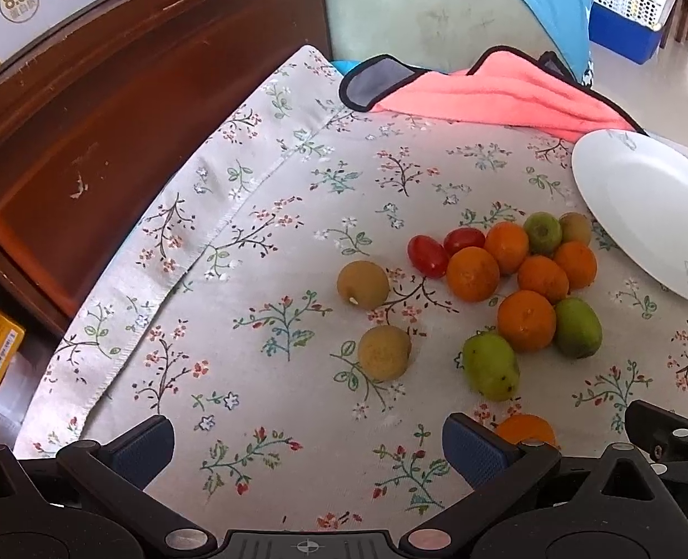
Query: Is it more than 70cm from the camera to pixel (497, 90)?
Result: nope
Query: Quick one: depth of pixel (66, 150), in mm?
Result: 209
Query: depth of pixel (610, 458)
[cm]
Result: 7.7
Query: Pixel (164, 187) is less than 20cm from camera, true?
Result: nope
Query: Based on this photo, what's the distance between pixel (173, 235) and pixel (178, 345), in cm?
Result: 8.0
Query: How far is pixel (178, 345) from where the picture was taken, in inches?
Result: 9.5
